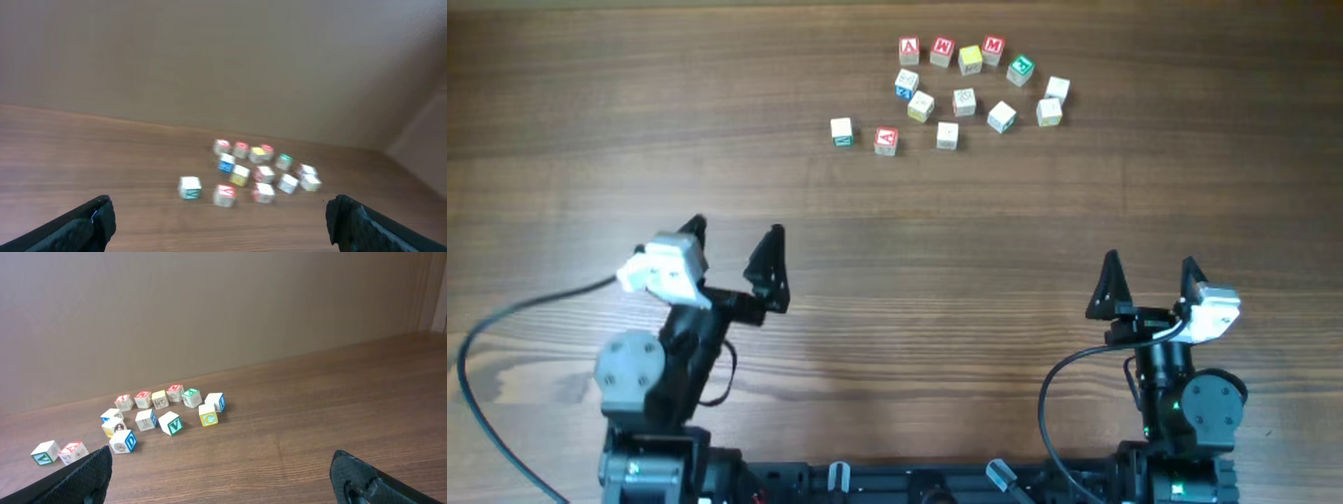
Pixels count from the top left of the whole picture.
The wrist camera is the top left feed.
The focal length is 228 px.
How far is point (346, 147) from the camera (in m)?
0.87
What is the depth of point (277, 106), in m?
0.69
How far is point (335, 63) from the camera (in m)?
0.66
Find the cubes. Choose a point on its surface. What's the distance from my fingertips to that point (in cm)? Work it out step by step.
Where the fingertips would meet: at (222, 206), depth ~ 9.5 cm
Cubes: at (258, 172), depth ~ 54.0 cm
Ahead = object depth - fingertip depth = 54.0 - 9.5 = 44.5 cm
Right of the fingertips ~ 8.2 cm
Down from the fingertips ~ 7.4 cm
Distance = sqrt(ahead**2 + right**2 + down**2) = sqrt(44.5**2 + 8.2**2 + 7.4**2) = 45.9 cm
